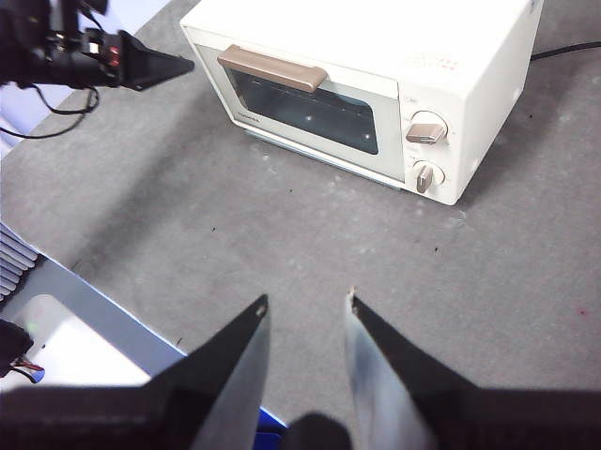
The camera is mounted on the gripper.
In this photo, of the spot at (56, 56) and the spot at (488, 207), the one closer to the camera is the spot at (56, 56).
Looking at the spot at (482, 318) and the spot at (299, 245), the camera sits closer to the spot at (482, 318).
A straight line from the spot at (488, 207) to the spot at (285, 343) would be 29.6 cm long.
Along the camera's viewing axis, the spot at (285, 343) is 49.0 cm out.
The distance from the camera to the spot at (100, 160) exceeds that to the spot at (378, 433) by 63.5 cm.
